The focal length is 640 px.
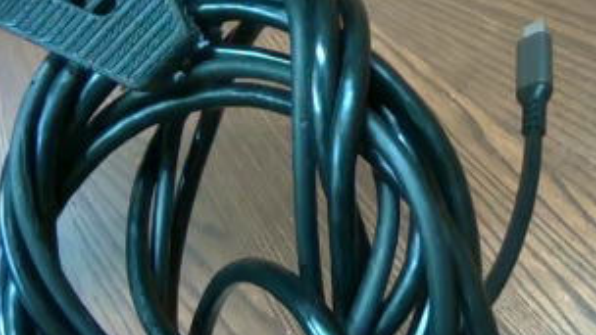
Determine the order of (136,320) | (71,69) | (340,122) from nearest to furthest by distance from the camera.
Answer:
(340,122) → (71,69) → (136,320)

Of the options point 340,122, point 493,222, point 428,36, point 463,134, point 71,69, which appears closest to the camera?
point 340,122

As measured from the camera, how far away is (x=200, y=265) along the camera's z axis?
0.393 m

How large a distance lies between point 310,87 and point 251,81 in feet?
0.065

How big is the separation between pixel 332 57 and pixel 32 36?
0.060 meters

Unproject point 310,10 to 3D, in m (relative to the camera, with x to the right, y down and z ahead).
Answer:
(0.002, -0.026, 0.108)

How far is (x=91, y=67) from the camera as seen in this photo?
0.406ft

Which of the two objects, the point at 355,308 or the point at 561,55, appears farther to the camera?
the point at 561,55

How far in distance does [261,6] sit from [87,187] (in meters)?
0.404

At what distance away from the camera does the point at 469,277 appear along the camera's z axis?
0.104 metres

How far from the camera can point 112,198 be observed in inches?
18.43

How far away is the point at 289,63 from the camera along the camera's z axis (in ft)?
0.379

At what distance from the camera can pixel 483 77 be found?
14.84 inches

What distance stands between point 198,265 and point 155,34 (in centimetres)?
28.8

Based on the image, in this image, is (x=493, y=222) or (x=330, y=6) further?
(x=493, y=222)

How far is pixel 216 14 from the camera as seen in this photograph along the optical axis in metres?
0.123

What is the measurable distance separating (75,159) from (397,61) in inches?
12.19

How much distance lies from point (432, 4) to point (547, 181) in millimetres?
171

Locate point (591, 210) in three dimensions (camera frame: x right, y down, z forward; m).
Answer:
(0.145, 0.021, 0.299)

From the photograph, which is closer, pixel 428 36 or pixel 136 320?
pixel 136 320

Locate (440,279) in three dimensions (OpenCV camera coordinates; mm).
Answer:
(24, 18, 103)

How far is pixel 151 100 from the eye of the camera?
131 mm

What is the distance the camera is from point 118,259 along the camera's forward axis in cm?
43.0
